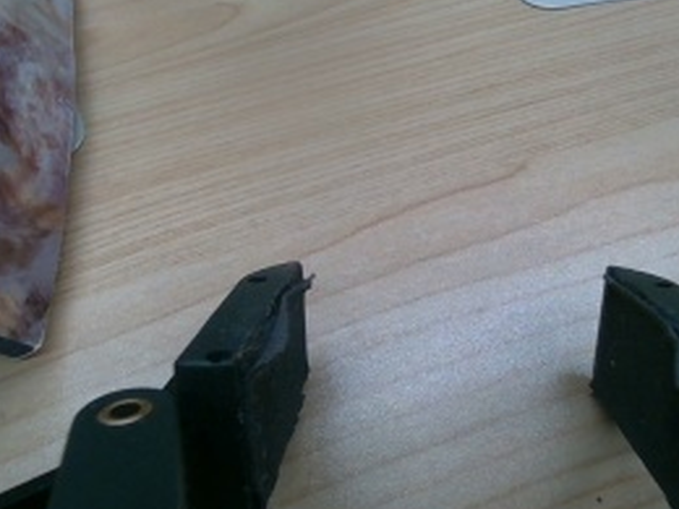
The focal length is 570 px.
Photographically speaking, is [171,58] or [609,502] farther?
[171,58]

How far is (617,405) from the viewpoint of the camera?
0.302 ft

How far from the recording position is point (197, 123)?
0.151 m

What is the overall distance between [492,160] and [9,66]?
0.376 ft

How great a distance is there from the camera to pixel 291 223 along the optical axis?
0.130 m

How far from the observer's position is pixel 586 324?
0.358ft

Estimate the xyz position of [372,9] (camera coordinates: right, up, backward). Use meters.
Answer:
(0.010, 0.076, -0.178)

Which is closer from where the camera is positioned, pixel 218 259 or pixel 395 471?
pixel 395 471

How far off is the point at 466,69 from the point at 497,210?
0.052m

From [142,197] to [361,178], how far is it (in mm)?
51

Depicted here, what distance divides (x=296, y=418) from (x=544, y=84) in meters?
0.112

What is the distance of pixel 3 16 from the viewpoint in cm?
14.8

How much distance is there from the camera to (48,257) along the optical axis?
122 mm

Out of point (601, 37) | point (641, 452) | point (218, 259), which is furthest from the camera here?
point (601, 37)

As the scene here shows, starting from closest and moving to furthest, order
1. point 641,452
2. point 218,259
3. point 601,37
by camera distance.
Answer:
point 641,452, point 218,259, point 601,37

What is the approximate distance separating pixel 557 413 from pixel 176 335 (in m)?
0.075

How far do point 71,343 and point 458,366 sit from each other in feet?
0.247

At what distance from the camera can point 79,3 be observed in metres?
0.187

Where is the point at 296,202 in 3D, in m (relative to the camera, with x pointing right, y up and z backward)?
(-0.010, 0.012, -0.134)

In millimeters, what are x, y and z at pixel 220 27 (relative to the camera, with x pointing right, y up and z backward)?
(-35, 68, -176)

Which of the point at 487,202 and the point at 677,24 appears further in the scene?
the point at 677,24

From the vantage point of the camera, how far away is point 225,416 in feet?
0.224

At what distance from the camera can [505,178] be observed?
0.438 ft
